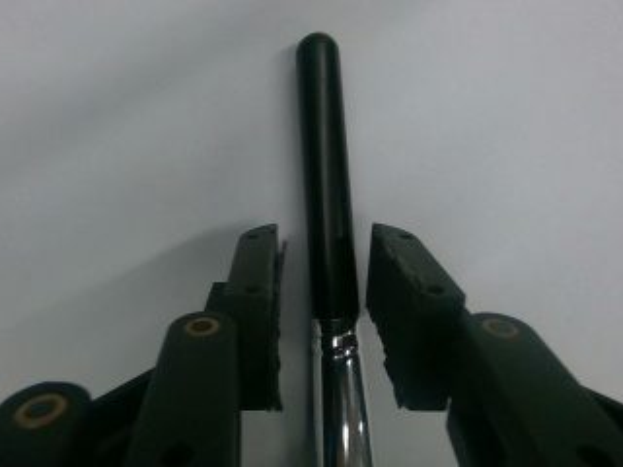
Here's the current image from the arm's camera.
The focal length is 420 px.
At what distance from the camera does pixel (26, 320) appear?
The camera is 4.2 in from pixel (26, 320).

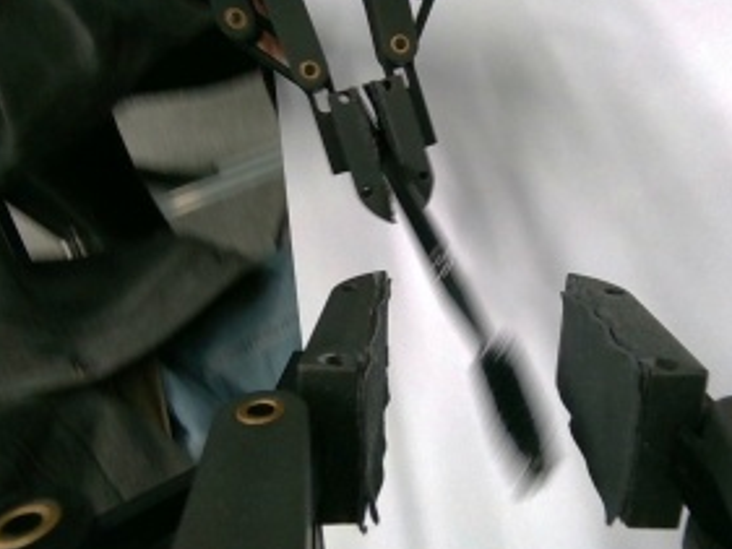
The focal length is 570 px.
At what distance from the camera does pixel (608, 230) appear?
The camera is 8.2 in from pixel (608, 230).

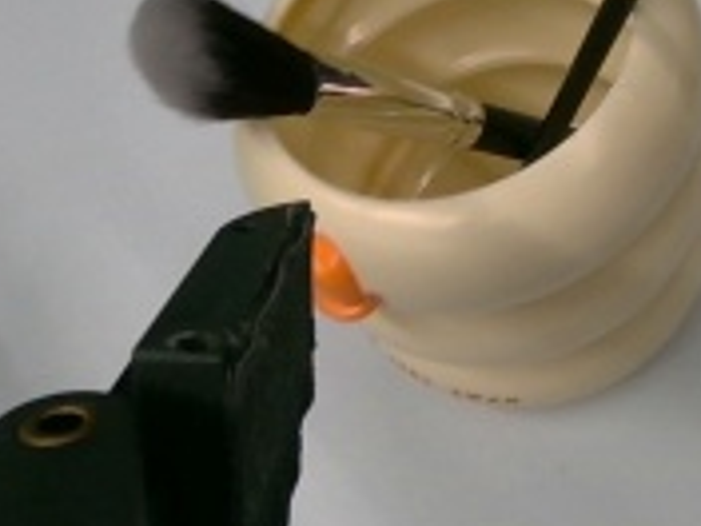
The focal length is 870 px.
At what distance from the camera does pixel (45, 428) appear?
The camera is 2.8 in from pixel (45, 428).

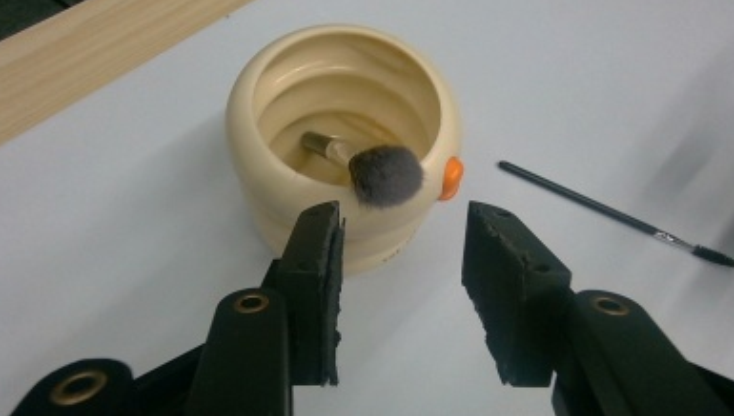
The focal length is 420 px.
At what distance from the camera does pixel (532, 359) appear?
The camera is 3.1 in from pixel (532, 359).

